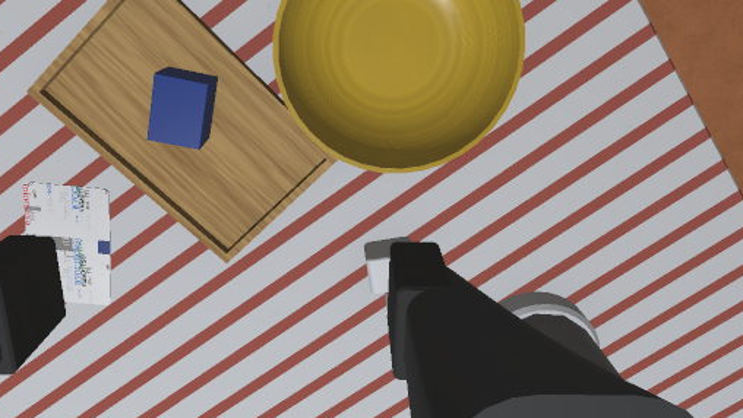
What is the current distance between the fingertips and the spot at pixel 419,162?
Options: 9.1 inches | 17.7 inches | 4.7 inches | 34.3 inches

9.1 inches

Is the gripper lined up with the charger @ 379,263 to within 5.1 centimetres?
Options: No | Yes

No

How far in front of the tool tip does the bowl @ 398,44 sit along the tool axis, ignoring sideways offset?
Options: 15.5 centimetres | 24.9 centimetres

24.9 centimetres

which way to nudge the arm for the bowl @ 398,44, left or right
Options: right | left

right

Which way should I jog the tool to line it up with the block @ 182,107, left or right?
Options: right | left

left

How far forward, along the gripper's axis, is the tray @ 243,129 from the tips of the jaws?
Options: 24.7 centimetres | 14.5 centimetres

24.7 centimetres

